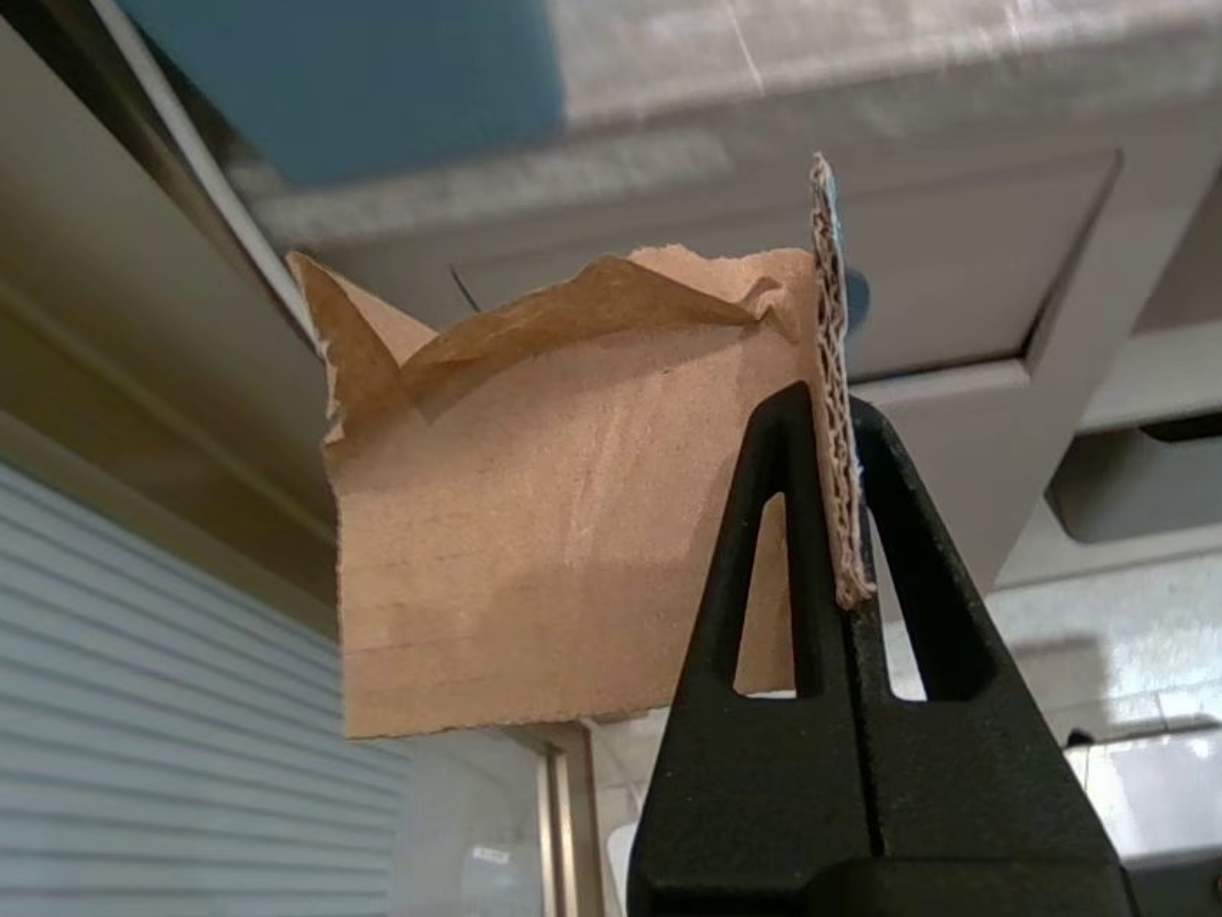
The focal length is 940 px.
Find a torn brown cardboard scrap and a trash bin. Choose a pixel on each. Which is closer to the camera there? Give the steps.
Torn brown cardboard scrap: pixel (535, 436), depth ≈ 15.1 cm
Trash bin: pixel (1185, 472), depth ≈ 87.4 cm
Compare the depths: 15.1 < 87.4
Answer: torn brown cardboard scrap
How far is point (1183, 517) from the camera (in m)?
1.022
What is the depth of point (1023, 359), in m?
0.593
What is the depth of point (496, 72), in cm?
26.5
